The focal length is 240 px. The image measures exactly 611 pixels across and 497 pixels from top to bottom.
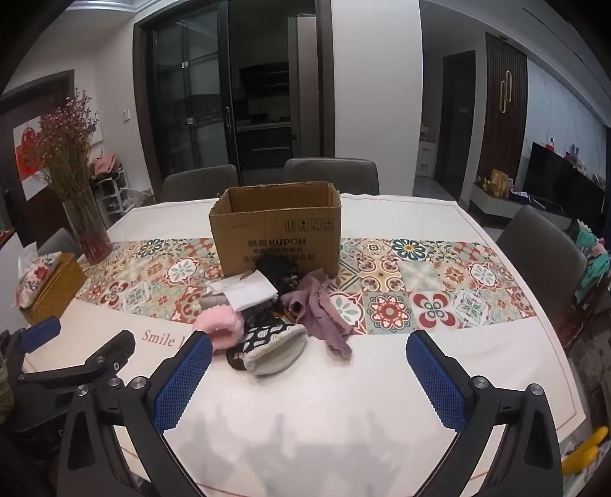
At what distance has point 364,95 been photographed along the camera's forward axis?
3.963 ft

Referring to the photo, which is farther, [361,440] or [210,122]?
[210,122]

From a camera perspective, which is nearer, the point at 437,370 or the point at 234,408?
the point at 437,370

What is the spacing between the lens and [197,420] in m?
0.252

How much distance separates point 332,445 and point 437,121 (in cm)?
414.6

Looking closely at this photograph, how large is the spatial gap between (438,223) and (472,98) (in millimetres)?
3093

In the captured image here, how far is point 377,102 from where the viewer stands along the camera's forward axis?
4.037ft

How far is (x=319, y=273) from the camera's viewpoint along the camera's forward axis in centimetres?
44.8

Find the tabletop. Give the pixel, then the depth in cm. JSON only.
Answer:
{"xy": [306, 401], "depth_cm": 28.4}

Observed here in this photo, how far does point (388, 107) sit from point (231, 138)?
3.765 ft

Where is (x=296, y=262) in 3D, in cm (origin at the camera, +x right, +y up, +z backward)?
(-2.3, 0.2, -44.4)

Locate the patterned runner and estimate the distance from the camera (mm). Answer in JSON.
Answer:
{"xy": [401, 302], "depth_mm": 417}

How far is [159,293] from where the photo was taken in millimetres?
453

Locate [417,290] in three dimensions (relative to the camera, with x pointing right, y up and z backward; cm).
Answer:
(21.9, -5.5, -43.8)

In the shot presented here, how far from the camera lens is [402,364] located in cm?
31.9

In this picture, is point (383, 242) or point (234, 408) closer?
point (234, 408)

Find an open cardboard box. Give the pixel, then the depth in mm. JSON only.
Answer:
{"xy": [275, 233], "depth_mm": 404}

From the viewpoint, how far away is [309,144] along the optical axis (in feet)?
5.429

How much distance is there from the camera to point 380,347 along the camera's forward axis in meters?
0.346

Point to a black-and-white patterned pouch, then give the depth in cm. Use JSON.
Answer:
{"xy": [271, 338], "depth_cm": 31.3}

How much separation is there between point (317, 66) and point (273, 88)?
222.8cm
